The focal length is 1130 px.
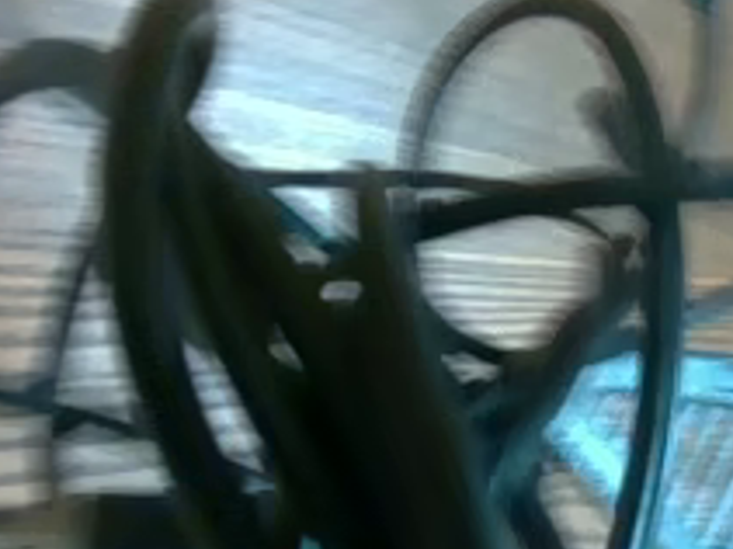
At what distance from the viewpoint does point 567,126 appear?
1.389ft

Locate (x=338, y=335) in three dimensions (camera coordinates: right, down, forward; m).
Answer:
(-0.002, 0.005, 0.090)

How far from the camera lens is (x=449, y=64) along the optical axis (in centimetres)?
37.1

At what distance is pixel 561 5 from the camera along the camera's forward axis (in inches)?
15.37

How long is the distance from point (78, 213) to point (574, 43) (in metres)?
0.202

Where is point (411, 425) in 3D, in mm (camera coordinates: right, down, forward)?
(3, 11, 83)

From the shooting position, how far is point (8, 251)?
0.943ft

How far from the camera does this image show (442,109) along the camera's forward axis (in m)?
0.378

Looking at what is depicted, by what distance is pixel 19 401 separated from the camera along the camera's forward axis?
0.966 ft

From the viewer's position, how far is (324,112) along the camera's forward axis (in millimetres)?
346

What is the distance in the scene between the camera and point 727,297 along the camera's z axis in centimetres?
52.9

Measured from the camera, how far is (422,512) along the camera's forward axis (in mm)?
81

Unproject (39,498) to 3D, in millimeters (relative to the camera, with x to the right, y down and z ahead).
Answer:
(-80, 57, 302)
